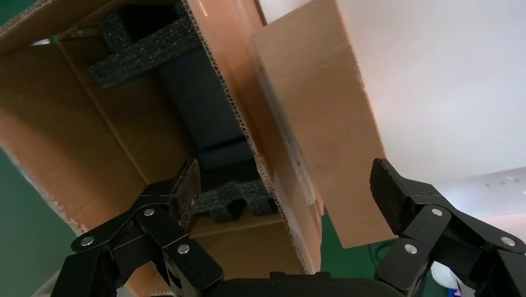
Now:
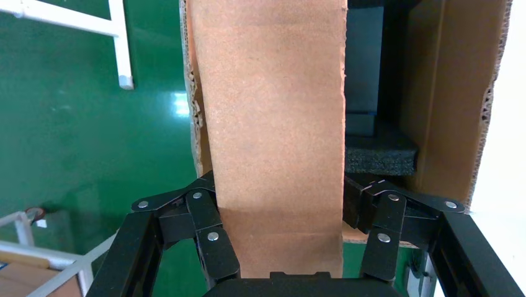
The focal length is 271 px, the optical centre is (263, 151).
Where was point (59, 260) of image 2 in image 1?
out of view
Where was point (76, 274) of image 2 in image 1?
out of view
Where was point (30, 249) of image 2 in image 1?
out of view
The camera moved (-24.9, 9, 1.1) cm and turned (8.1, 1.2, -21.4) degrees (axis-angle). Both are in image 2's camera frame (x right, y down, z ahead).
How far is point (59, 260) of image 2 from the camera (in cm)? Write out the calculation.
Match in image 1: out of view, so can't triangulate
Estimated depth ≈ 108.2 cm
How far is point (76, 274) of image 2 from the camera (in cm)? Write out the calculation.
Match in image 1: out of view, so can't triangulate
Estimated depth ≈ 105.8 cm
